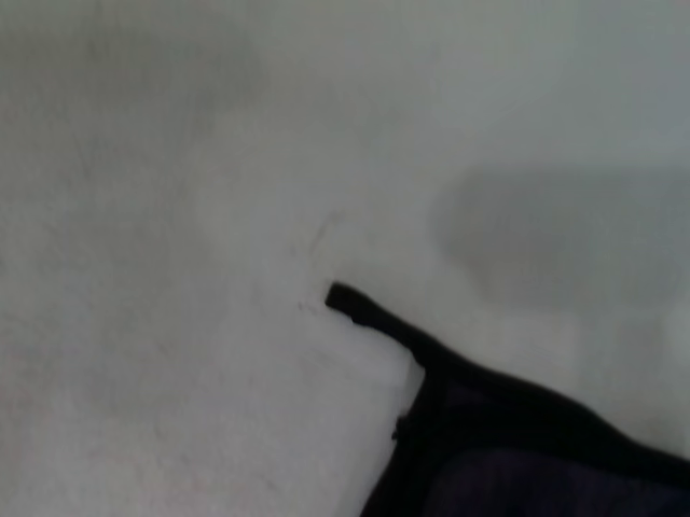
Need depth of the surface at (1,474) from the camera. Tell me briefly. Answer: Close to 22.7 centimeters.
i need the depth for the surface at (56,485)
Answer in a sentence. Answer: It's roughly 22.8 centimeters from the lens.
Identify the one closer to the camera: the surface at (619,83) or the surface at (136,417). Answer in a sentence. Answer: The surface at (136,417) is closer to the camera.
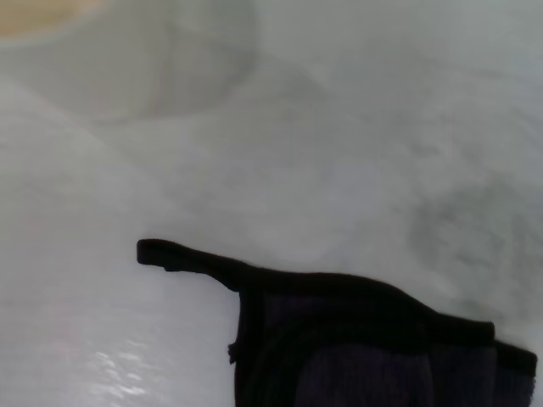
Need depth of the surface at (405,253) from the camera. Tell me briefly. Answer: Close to 20.0 centimeters.
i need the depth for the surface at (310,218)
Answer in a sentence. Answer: It's roughly 20.2 centimeters from the lens.
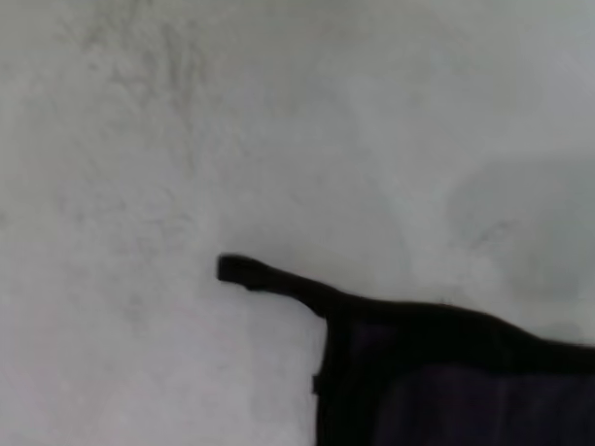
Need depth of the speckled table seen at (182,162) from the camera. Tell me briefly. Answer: Close to 21.5 centimeters.
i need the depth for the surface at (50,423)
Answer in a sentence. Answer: It's roughly 20.4 centimeters from the lens.
